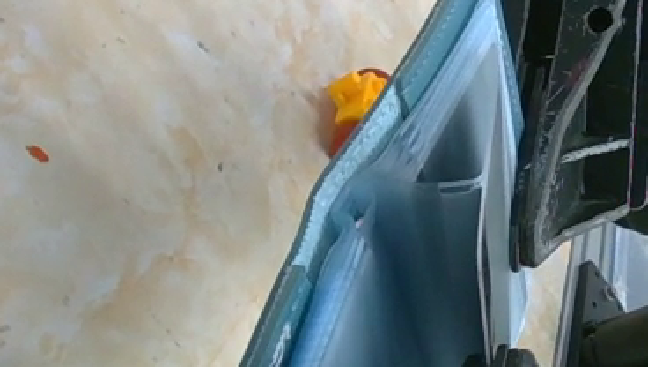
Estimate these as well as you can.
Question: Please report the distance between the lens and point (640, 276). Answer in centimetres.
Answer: about 74.1 centimetres

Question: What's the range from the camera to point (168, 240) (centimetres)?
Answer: about 30.7 centimetres

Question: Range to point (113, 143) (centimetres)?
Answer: about 30.9 centimetres

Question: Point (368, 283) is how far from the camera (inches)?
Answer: about 5.1 inches

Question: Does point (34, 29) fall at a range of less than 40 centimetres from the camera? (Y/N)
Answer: Y

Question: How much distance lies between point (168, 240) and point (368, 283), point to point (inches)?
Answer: about 7.4 inches

